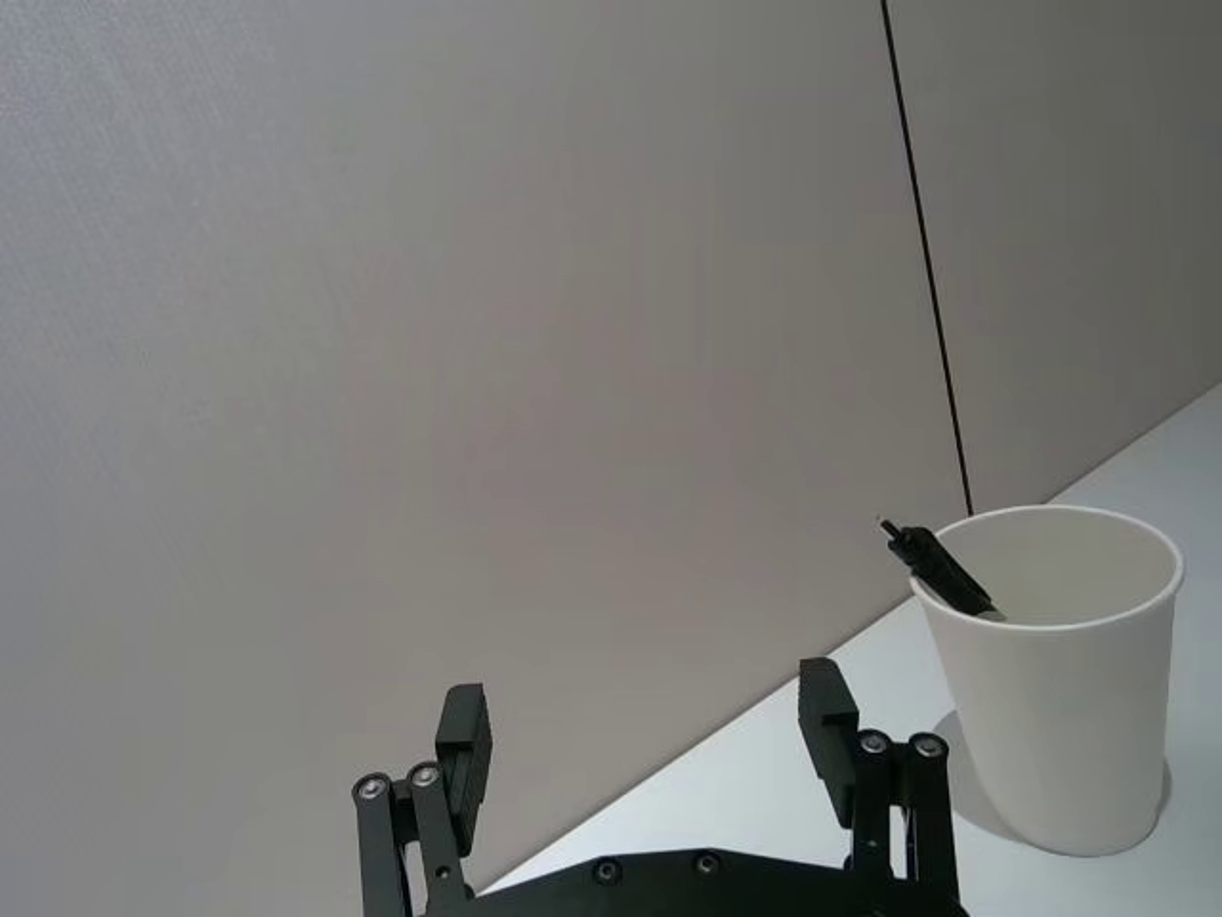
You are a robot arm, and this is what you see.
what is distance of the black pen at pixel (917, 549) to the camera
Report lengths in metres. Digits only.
0.294

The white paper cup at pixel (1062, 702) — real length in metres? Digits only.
0.133

